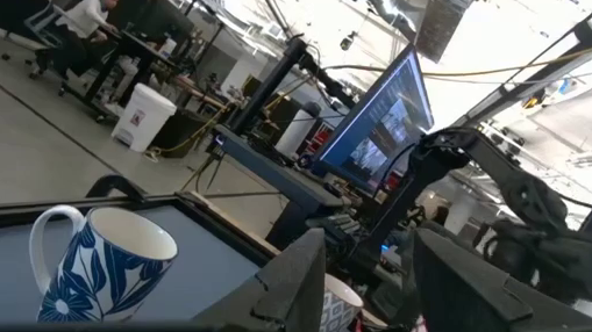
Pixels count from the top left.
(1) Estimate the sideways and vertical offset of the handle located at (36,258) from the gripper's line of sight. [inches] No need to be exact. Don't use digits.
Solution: left by ten inches; down by four inches
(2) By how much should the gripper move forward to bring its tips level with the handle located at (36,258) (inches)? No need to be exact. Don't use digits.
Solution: seven inches
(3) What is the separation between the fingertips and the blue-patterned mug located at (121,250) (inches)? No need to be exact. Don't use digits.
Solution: ten inches
